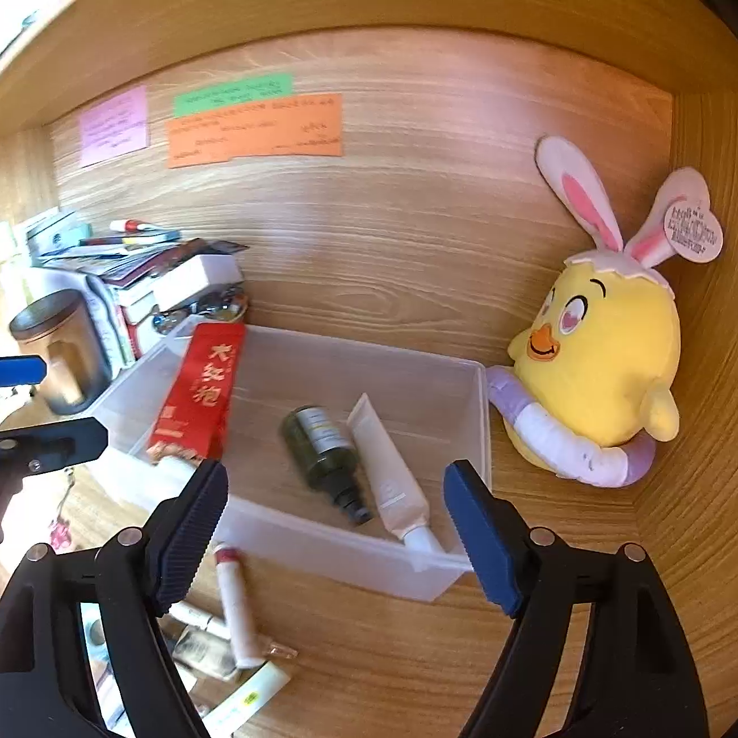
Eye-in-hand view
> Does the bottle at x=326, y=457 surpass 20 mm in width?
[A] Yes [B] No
A
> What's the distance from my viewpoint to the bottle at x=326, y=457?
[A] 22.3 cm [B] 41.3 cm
A
